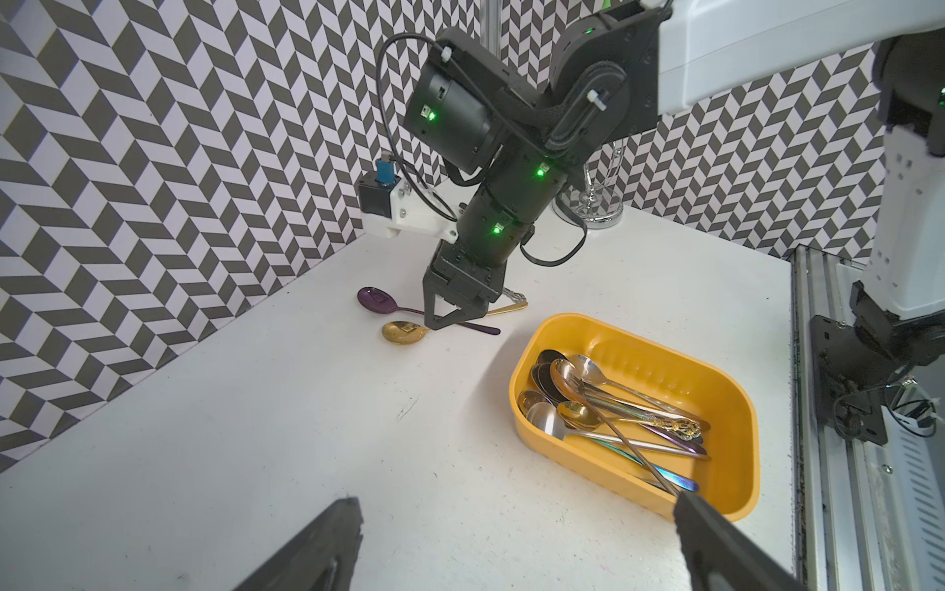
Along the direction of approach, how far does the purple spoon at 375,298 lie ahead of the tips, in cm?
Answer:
37.5 cm
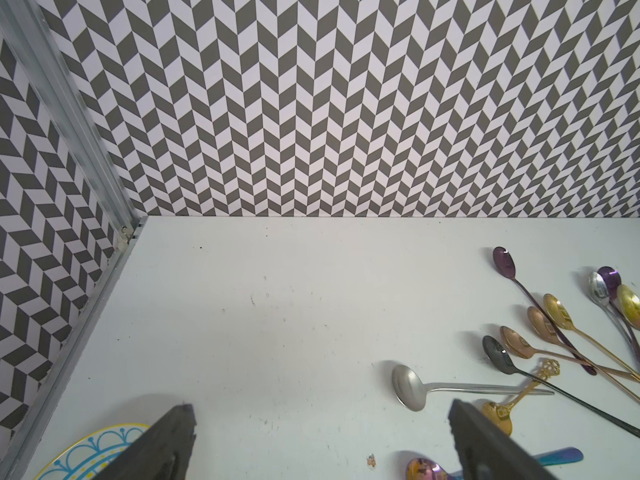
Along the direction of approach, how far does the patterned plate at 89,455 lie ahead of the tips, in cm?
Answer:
8.9 cm
